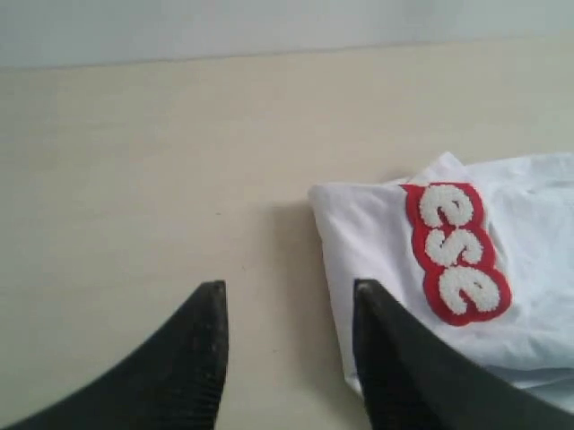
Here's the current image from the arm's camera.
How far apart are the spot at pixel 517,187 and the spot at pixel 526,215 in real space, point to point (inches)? It comes to 1.4 in.
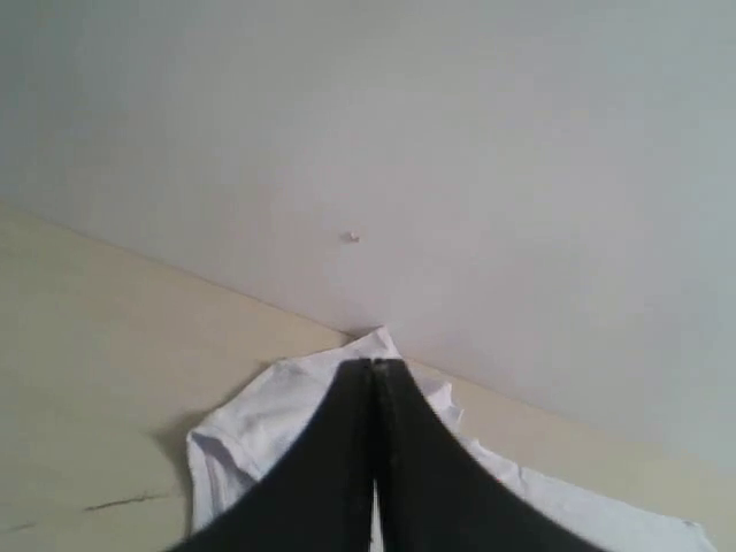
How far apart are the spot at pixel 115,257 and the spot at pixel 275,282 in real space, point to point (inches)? It comes to 7.2 in.
